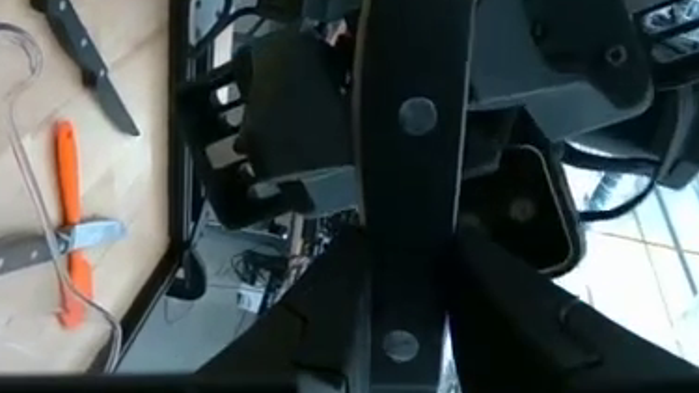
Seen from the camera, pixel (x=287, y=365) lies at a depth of six centimetres.
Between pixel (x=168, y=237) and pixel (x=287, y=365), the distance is seventy-one centimetres.
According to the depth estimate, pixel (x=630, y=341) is six centimetres from the camera.
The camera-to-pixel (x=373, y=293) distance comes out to ten centimetres.
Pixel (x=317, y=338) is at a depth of seven centimetres.
